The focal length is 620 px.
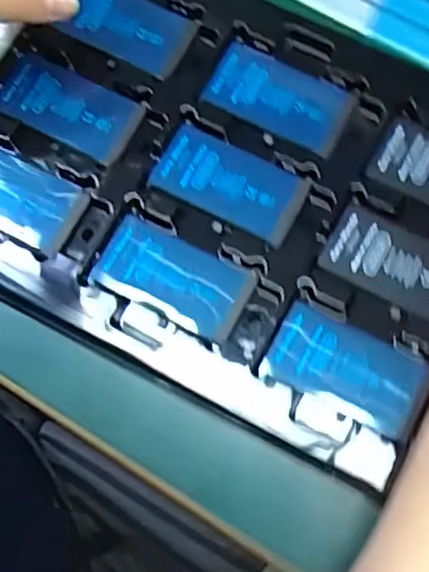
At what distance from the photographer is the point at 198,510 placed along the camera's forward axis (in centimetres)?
33.2

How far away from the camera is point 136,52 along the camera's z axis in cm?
39.7

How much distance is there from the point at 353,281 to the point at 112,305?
0.134 meters

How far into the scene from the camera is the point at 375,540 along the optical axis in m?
0.260

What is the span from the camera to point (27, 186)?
0.377 metres

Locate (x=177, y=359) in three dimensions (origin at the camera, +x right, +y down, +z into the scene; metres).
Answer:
(-0.020, 0.041, 0.345)

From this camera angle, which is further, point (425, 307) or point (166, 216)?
point (166, 216)

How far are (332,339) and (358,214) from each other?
73 mm

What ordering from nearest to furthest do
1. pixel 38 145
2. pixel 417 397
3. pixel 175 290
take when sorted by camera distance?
pixel 417 397 < pixel 175 290 < pixel 38 145

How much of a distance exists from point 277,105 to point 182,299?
0.420ft

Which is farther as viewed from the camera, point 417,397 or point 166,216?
point 166,216

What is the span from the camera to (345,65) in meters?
0.371

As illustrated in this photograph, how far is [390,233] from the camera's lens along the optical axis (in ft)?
1.109

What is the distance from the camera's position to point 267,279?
1.109 feet

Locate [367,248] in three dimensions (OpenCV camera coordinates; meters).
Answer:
(0.085, -0.021, 0.337)

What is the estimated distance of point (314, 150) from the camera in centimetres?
35.8

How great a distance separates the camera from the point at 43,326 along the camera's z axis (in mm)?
363

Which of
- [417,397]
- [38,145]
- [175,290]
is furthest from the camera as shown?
[38,145]

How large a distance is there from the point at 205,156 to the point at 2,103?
0.129m

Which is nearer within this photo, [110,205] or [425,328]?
[425,328]

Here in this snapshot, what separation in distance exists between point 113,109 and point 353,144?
0.473 ft

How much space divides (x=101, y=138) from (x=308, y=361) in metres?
0.181

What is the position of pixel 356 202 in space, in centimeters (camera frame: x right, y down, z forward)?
(8.0, -4.7, 34.6)
